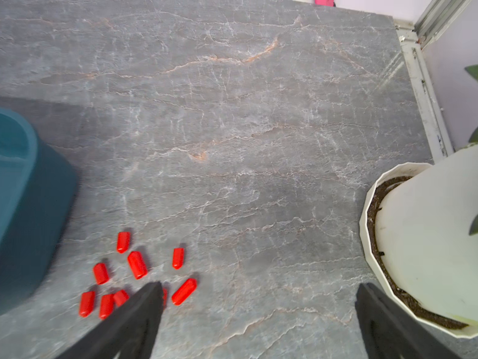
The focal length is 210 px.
Is the white plant pot near <465, 275> less than 13 inches away from the gripper tips or not? Return a boolean.
Answer: true
